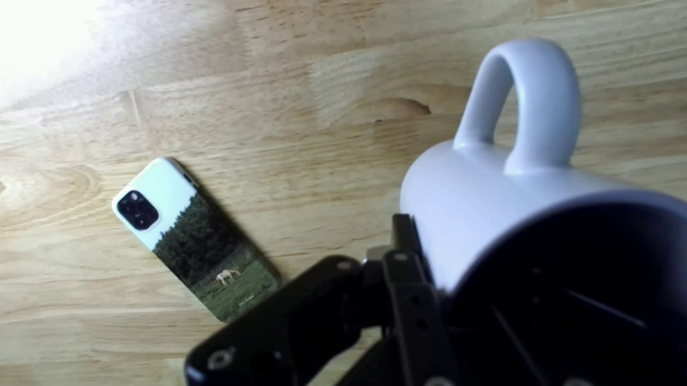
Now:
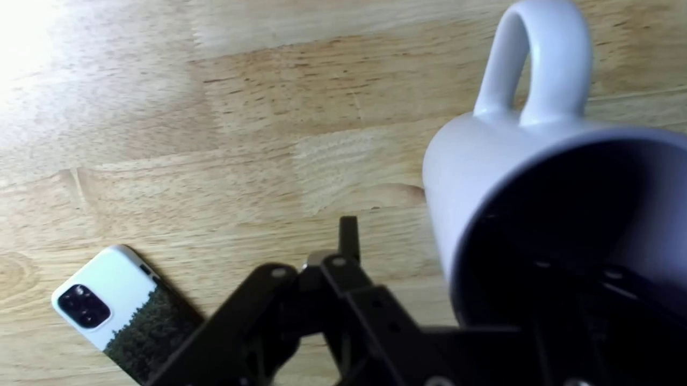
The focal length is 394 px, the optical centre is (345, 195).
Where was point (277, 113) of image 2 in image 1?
[296, 36]
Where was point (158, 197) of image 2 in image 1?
[198, 114]
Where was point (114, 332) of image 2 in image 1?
[161, 233]
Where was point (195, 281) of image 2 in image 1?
[228, 189]
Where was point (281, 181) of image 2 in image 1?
[299, 97]
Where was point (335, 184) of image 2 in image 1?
[345, 99]
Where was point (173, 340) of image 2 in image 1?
[210, 240]
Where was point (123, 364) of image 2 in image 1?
[168, 262]
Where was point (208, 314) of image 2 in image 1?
[238, 220]
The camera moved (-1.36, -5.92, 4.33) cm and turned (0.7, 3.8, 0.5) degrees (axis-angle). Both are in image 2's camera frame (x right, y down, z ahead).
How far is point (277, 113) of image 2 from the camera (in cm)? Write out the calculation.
In image 1: (296, 36)
Lens distortion: small
Corrected for the turn = (296, 36) rotated by (-0.7, -3.8, -0.5) degrees = (268, 40)
Disparity in y = 40 - 113 = -73 px
Pixels from centre = 40 - 195 = -155 px
Depth = (focal length * move down - pixels from centre * move ahead) / disparity = (394 * (-5.92) - (-155) * 4.33) / (-73) = (-2332.48 - (-671.15)) / (-73) = -1661.33 / (-73) = 22.8 cm
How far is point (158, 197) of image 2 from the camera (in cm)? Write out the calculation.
In image 1: (198, 114)
Lens distortion: small
Corrected for the turn = (198, 114) rotated by (-0.7, -3.8, -0.5) degrees = (167, 118)
Disparity in y = 118 - 197 = -79 px
Pixels from centre = 118 - 195 = -77 px
Depth = (focal length * move down - pixels from centre * move ahead) / disparity = (394 * (-5.92) - (-77) * 4.33) / (-79) = (-2332.48 - (-333.41)) / (-79) = -1999.07 / (-79) = 25.3 cm
